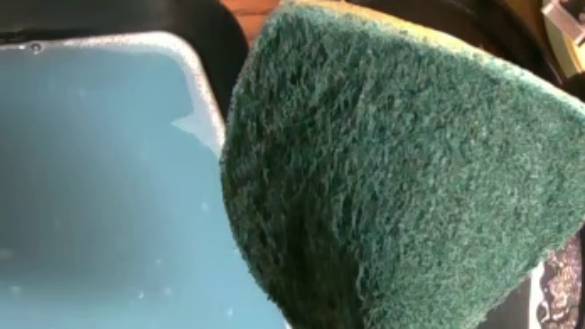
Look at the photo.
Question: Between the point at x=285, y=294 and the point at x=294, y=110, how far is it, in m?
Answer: around 0.032 m

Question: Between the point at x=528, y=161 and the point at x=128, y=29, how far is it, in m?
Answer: around 0.239 m

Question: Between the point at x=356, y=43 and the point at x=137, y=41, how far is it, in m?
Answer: around 0.218 m

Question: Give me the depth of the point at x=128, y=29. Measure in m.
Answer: around 0.282 m

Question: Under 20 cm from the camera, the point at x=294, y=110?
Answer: yep

